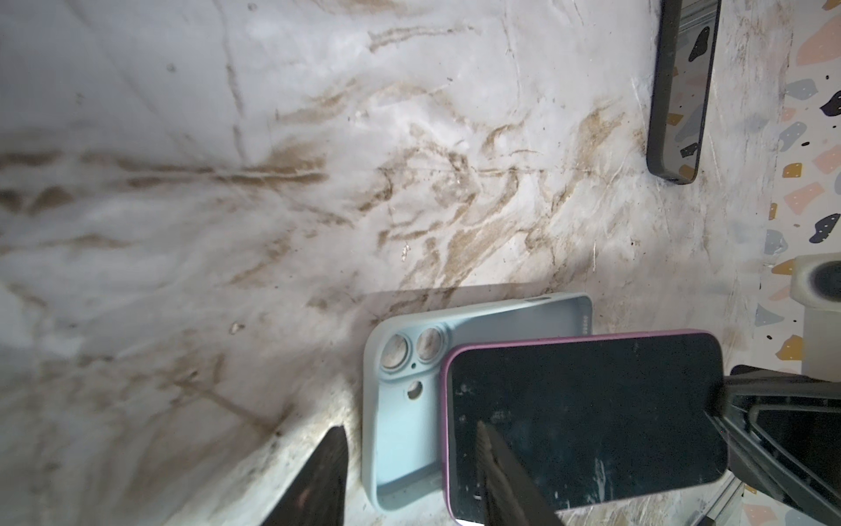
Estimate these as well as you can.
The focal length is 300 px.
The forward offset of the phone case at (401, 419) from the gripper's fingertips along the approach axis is 0.025 m.
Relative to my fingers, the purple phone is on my right.
